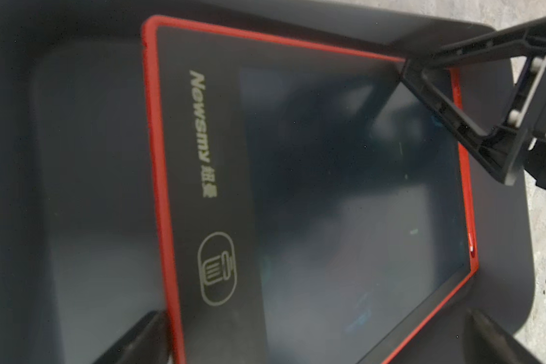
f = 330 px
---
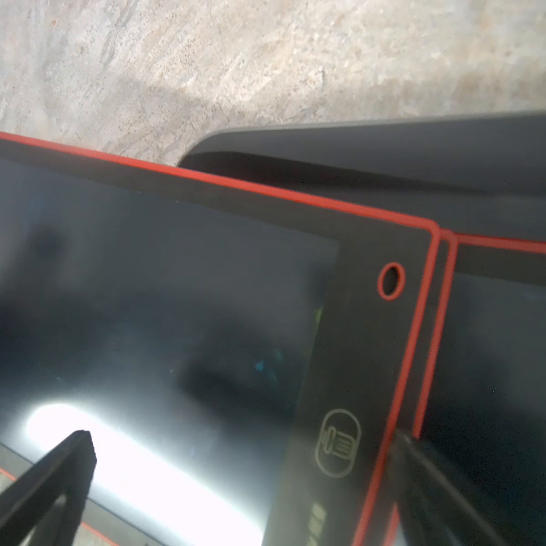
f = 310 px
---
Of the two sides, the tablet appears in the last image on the left.
